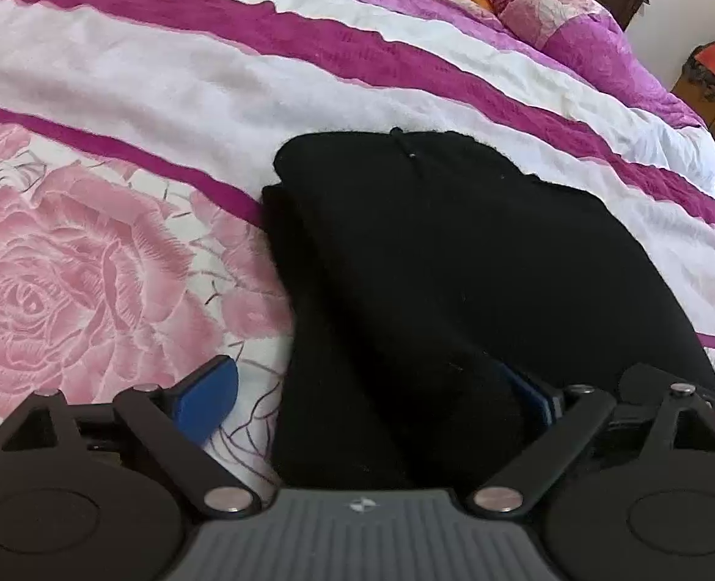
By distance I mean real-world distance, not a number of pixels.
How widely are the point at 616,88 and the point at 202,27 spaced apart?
2.807ft

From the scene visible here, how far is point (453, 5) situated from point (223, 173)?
100.8 centimetres

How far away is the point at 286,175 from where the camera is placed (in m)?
0.191

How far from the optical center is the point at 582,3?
814 mm

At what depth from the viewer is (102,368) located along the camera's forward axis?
0.410 ft

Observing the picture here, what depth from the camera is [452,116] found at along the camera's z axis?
0.341 metres

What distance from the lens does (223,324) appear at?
0.157 m

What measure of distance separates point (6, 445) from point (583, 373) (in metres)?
0.182

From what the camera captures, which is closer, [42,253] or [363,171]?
[42,253]

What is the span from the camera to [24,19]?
0.839 ft

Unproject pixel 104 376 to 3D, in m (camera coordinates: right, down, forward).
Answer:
(-0.077, 0.027, 0.124)

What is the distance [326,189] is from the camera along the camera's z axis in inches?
7.20

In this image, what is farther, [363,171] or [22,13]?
[22,13]

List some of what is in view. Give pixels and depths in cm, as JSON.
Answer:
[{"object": "black folded garment", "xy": [458, 253], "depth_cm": 18.4}, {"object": "pink-and-purple floral bedspread", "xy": [59, 264], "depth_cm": 14.2}]

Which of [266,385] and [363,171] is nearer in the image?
[266,385]

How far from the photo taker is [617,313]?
0.594 feet

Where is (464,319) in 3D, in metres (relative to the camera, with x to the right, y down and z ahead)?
(0.039, 0.011, 0.165)

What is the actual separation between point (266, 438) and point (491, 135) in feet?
0.987
